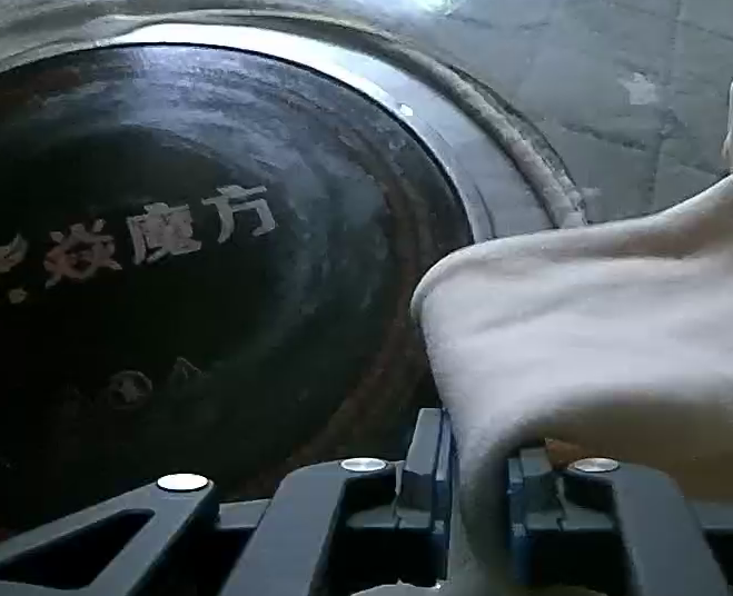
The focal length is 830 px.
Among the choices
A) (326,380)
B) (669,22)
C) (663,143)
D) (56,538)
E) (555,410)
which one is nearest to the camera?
(56,538)

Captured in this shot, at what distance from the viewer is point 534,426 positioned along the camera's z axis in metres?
0.159

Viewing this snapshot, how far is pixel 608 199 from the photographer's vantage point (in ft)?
0.872

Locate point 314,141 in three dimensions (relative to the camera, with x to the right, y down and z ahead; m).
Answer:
(-0.019, -0.054, 0.284)

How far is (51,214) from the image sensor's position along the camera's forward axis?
0.840ft

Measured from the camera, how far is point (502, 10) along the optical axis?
34.8cm

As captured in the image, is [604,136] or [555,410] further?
[604,136]

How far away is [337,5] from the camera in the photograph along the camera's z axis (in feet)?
1.128

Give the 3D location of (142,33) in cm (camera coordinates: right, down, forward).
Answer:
(-9.6, -10.8, 32.8)

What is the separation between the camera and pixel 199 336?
0.227 metres

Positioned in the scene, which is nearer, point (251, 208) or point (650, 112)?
point (251, 208)

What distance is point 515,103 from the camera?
299 millimetres

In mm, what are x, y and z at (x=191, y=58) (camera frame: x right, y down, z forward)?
(-72, -94, 317)

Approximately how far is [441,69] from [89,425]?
18.9cm

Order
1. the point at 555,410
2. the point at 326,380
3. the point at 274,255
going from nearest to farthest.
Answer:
the point at 555,410, the point at 326,380, the point at 274,255

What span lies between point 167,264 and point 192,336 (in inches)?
1.13

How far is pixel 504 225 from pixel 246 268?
0.267ft

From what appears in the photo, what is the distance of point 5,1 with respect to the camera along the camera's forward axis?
0.346m

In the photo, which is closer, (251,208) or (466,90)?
(251,208)

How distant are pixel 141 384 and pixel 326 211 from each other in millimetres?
82

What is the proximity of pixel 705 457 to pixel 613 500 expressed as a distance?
7.8 cm

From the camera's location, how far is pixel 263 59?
0.317 m

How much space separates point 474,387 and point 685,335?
1.98 inches
